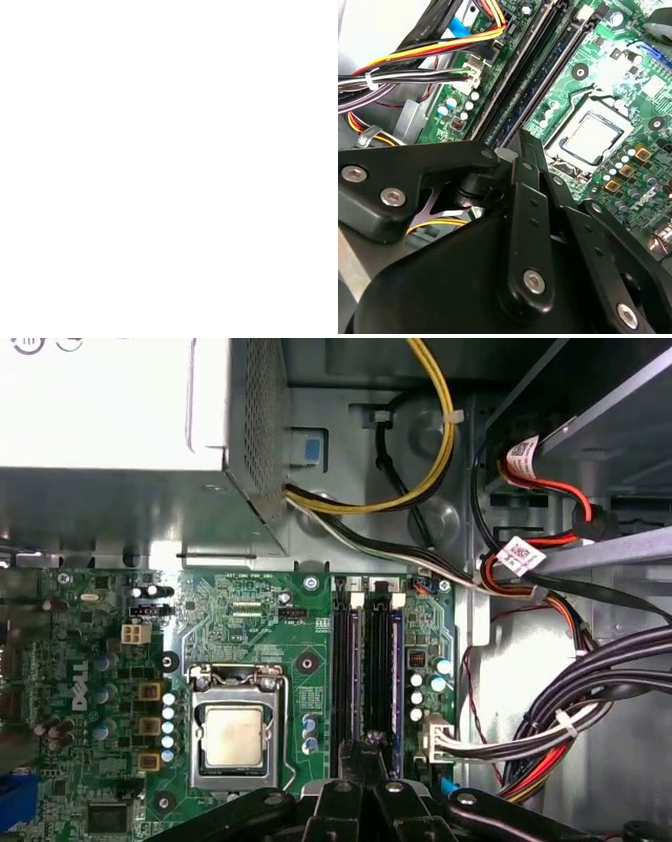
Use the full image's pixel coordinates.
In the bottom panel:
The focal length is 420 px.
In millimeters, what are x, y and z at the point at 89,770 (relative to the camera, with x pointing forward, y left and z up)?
(220, 131, -93)

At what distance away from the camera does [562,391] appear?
160 mm

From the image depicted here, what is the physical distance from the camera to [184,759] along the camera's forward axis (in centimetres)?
22.1

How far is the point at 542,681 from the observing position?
0.807 feet

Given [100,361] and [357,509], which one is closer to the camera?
[100,361]

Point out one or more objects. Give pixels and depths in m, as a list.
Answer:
- green motherboard [252,623]: 0.226 m
- processor socket [232,736]: 0.217 m

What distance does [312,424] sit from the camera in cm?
24.1

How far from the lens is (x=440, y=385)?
16.2cm

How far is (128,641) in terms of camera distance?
21.4 cm

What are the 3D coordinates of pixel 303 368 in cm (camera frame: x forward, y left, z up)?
(22.2, 1.7, 12.2)

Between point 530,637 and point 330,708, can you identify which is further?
point 530,637

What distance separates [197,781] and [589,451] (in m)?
0.240

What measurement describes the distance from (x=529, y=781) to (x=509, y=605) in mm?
102

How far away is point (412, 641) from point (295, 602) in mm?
67

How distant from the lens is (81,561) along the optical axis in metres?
0.229

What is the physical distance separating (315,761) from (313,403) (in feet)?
0.663

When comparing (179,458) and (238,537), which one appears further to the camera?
(238,537)

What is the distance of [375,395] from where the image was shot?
24.2 cm
